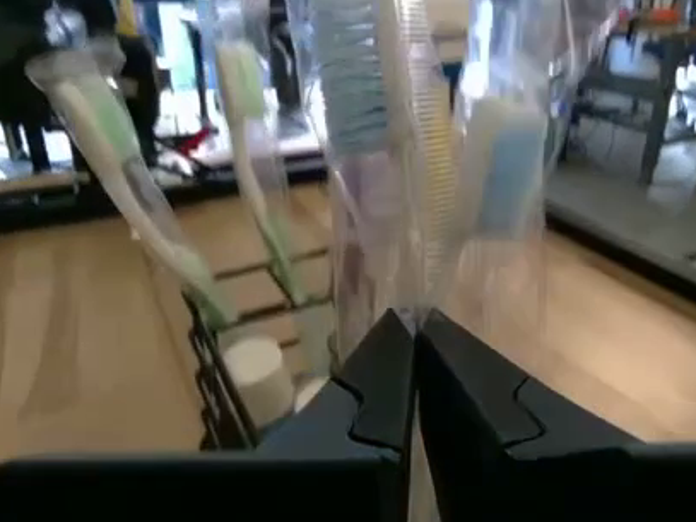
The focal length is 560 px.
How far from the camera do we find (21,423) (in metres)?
0.304

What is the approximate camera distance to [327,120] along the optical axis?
0.357 feet

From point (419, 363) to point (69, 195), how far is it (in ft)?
1.768

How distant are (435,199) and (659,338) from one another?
32.8 cm

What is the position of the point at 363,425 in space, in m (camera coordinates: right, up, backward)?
(0.002, -0.018, -0.063)

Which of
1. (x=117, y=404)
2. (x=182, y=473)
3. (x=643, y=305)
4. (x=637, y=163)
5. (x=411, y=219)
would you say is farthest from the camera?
(x=637, y=163)

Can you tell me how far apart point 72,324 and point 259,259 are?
147 mm

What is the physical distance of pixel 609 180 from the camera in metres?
2.987

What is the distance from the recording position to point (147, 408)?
0.314 meters

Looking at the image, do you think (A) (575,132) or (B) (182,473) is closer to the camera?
(B) (182,473)

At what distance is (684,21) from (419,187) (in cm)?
362.4

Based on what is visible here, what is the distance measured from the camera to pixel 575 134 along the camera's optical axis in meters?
3.425

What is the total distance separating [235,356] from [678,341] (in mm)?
312

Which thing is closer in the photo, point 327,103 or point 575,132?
point 327,103

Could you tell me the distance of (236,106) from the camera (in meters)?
0.205

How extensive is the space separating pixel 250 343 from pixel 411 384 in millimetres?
132

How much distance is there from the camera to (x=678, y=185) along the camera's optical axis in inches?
114.82

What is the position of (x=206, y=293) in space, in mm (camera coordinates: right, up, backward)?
(-53, -12, -212)

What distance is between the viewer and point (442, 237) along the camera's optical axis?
112 millimetres

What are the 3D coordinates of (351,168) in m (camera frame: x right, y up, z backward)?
(0.001, 0.018, -0.111)

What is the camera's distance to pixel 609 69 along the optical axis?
3.215m

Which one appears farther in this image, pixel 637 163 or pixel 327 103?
pixel 637 163

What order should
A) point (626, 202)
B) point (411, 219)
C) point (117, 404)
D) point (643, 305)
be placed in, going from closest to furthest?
1. point (411, 219)
2. point (117, 404)
3. point (643, 305)
4. point (626, 202)
